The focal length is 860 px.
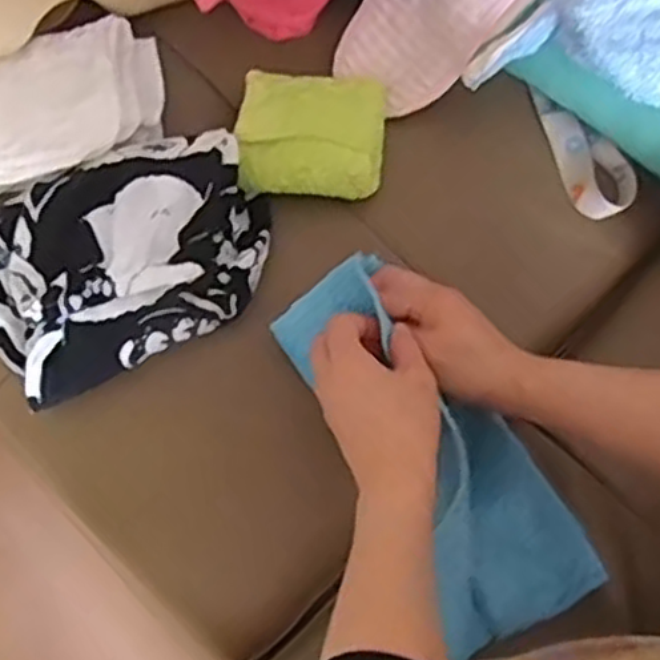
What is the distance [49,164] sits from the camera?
58.1 cm

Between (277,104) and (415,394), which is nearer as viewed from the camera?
(415,394)

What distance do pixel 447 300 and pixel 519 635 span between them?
0.724 feet

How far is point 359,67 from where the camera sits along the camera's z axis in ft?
2.100

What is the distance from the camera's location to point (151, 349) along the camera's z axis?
569 mm

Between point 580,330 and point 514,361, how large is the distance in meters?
0.160

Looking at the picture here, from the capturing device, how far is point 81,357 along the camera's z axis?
1.862 feet

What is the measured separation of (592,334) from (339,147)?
0.794ft

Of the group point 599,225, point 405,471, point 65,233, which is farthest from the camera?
point 599,225

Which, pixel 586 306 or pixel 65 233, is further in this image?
pixel 586 306

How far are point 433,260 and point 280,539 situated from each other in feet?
0.781

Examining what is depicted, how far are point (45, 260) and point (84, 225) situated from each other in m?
0.034

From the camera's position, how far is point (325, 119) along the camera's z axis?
588 mm

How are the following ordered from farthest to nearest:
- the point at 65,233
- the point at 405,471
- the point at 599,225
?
1. the point at 599,225
2. the point at 65,233
3. the point at 405,471

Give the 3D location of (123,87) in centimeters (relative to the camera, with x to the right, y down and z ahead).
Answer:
(-14.2, -16.6, 59.9)

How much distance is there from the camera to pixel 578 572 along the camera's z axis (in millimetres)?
552

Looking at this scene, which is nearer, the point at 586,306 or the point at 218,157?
the point at 218,157

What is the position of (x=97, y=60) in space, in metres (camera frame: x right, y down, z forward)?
(-0.160, -0.185, 0.603)

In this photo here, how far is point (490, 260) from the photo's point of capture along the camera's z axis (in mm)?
655

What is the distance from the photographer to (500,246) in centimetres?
65.1

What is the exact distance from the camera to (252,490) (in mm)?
588

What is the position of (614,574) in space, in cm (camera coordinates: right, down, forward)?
(18.7, 16.1, 55.9)
